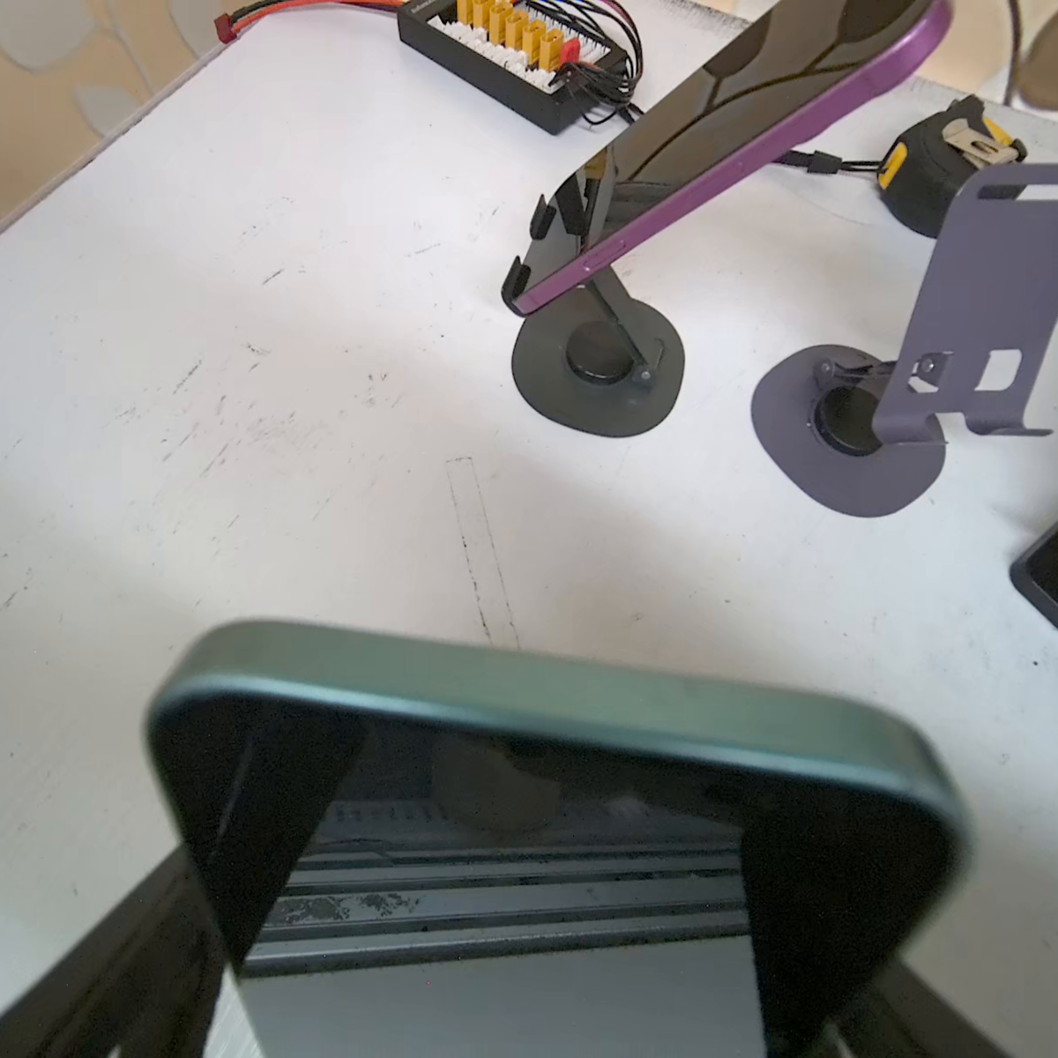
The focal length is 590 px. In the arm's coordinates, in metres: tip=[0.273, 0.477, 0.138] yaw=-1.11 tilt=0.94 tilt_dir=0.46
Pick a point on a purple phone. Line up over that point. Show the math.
Purple phone: at (827, 53)
Where the gripper would land: (473, 844)
Offset right in the image ≈ 0.090 m
Offset up in the image ≈ 0.171 m
Image right, in the arm's axes = (cos(yaw), sin(yaw)) = (cos(-1.11), sin(-1.11)) = (0.445, -0.896)
Image up, in the arm's axes = (-sin(yaw), cos(yaw)) = (0.896, 0.445)
Move = offset right * image right + offset up * image up = 0.090 * (0.445, -0.896) + 0.171 * (0.896, 0.445) = (0.193, -0.005) m
New position = tip + move = (0.273, 0.477) + (0.193, -0.005) = (0.466, 0.472) m
Distance to move = sqrt(0.193^2 + (-0.005)^2) = 0.193 m
Lined up to begin with (within 0.02 m)? 0.193 >= 0.02, so no
